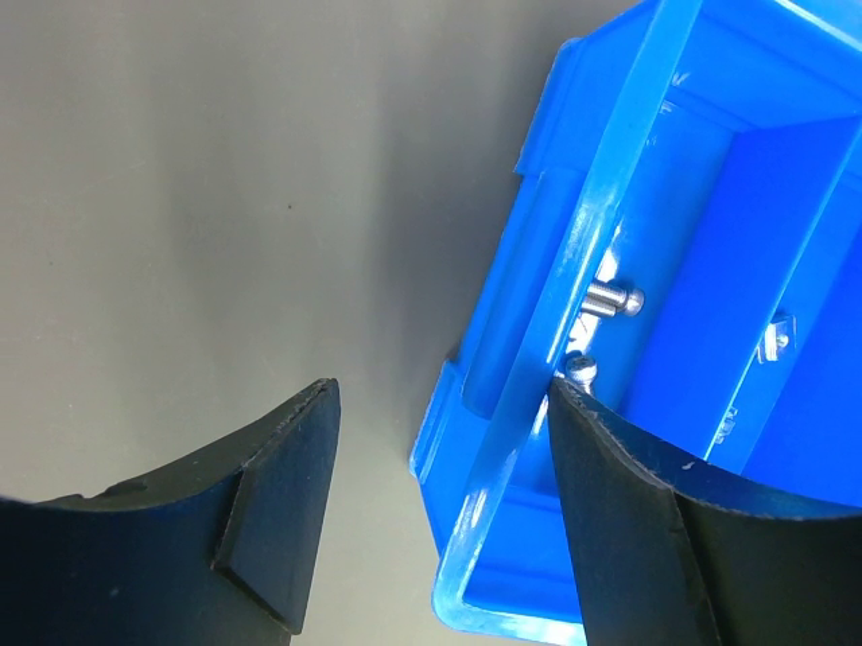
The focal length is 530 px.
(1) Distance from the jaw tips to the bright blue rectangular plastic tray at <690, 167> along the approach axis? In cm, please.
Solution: 10.1 centimetres
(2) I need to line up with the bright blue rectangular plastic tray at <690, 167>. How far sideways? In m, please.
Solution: 0.099 metres to the right
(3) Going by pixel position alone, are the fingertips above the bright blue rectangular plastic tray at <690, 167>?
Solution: no
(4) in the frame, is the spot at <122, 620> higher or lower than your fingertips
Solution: lower
